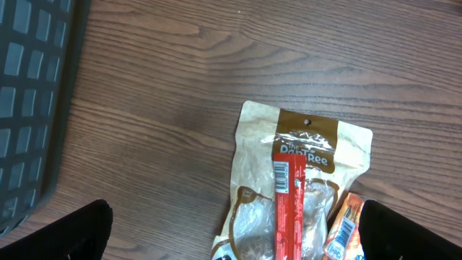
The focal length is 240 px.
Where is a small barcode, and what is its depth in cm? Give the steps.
Position in the image: (281, 165)
Endpoints: (281, 162), (281, 192)
Size in pixels = 192 - 162 = 30 px
Actual size: about 3.2 cm
Depth = focal length * actual size / size in pixels = 240 * 3.2 / 30 = 25.6 cm
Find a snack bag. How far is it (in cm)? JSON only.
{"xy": [275, 130], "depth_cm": 26.5}
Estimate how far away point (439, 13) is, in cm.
26.1
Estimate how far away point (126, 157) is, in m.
0.29
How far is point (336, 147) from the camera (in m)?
0.26
